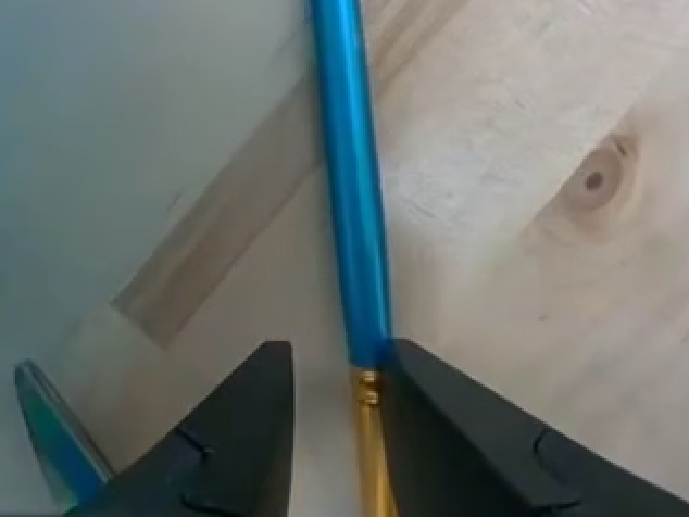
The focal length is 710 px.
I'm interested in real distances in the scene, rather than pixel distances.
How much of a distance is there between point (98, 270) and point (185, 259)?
14 millimetres

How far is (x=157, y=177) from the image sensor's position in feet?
0.35

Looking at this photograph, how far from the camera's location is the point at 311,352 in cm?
11.4

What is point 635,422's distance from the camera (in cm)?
12.5

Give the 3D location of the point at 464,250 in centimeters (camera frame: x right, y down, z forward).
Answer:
(1.9, -0.1, 11.5)

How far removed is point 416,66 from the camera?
109mm

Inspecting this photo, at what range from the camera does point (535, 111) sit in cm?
11.3

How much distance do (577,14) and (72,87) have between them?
7.8 cm

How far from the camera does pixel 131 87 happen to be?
10.3 centimetres

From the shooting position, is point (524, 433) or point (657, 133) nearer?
point (524, 433)

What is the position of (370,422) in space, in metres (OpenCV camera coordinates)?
(0.004, 0.026, 0.115)

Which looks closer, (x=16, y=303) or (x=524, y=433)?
(x=524, y=433)

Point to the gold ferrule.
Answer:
(368,415)

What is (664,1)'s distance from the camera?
0.11 m

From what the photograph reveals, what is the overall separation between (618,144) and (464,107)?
2.6 centimetres

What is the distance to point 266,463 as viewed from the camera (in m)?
0.07

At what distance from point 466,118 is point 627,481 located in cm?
6.2

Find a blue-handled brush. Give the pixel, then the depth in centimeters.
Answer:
[333,105], 10.5 centimeters
